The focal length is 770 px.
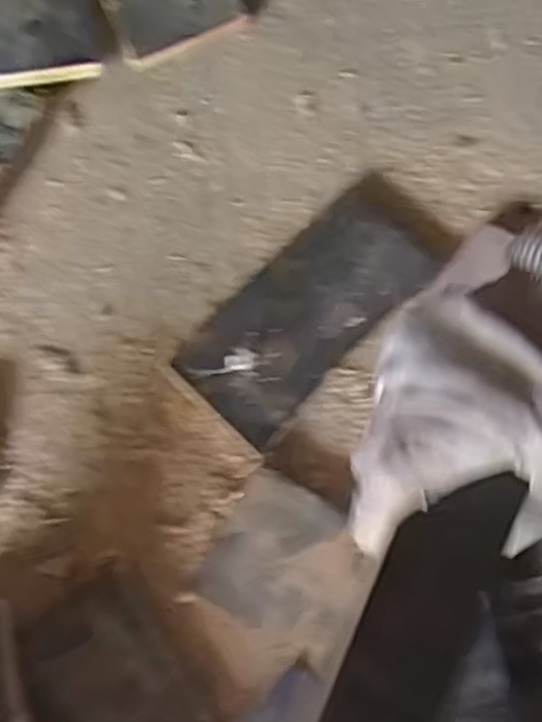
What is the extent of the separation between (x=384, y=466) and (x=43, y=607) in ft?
0.82

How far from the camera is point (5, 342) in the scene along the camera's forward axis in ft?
1.64

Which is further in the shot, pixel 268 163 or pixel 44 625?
pixel 268 163

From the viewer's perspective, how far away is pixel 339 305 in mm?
497

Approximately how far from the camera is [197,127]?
0.54m

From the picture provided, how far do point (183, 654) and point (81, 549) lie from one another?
0.09 m

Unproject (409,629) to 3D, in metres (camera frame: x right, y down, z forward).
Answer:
(0.079, 0.153, 0.440)

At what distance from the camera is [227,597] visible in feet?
1.49

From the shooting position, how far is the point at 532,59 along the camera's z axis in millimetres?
554

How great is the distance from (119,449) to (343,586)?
0.16 metres

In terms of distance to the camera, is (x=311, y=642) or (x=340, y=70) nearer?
(x=311, y=642)

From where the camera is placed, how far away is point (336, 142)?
53.9 cm

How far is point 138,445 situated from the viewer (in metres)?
0.49

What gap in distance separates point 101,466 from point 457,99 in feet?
1.16

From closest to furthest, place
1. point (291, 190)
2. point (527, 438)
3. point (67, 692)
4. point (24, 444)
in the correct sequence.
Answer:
point (527, 438), point (67, 692), point (24, 444), point (291, 190)

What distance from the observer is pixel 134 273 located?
1.694 feet

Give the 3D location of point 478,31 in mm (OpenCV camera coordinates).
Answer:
(150, -238, 559)

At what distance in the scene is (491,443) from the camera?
311mm

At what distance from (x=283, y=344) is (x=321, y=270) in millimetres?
56

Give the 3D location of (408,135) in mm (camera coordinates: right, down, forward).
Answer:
(96, -158, 541)

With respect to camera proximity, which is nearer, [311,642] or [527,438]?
[527,438]

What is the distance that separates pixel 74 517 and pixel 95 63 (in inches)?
12.07

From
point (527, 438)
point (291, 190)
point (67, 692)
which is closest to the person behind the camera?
point (527, 438)
